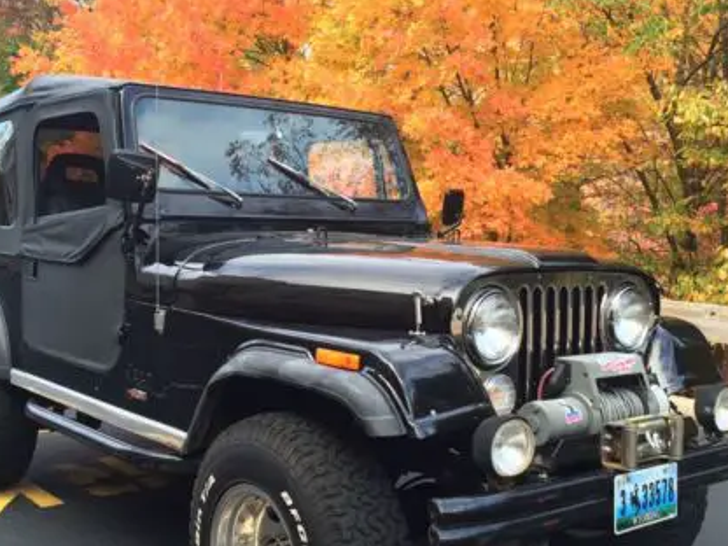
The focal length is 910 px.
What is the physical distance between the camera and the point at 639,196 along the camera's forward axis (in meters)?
10.5

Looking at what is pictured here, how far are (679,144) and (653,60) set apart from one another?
158cm

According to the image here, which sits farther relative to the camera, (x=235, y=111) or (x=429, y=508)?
(x=235, y=111)

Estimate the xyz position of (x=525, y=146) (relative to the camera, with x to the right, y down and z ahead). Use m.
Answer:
(1.40, -1.10, 7.88)

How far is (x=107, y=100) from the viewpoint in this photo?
3.67 meters

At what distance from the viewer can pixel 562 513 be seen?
8.56ft

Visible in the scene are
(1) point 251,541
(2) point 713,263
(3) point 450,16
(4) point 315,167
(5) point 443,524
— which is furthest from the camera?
(2) point 713,263

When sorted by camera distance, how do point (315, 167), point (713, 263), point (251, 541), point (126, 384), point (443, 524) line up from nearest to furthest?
1. point (443, 524)
2. point (251, 541)
3. point (126, 384)
4. point (315, 167)
5. point (713, 263)

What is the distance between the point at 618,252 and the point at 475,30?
4.00m

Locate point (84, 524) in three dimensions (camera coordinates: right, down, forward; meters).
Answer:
(-1.31, 1.18, 4.29)

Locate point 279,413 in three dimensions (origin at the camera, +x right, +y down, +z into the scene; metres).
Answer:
(-0.27, 0.45, 2.90)

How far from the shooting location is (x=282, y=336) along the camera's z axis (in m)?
2.93

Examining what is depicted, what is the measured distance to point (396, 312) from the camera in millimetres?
2831

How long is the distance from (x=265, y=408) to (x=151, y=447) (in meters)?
0.58

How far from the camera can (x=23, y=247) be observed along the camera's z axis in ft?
13.8

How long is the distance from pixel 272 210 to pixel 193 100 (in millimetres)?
581

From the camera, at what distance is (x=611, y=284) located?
127 inches

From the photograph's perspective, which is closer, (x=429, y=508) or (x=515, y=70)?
(x=429, y=508)

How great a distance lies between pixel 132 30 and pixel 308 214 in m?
7.30

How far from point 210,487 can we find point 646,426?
4.55 ft

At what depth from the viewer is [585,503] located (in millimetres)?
2660

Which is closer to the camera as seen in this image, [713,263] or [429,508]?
[429,508]

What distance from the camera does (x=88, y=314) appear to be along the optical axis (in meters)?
3.76
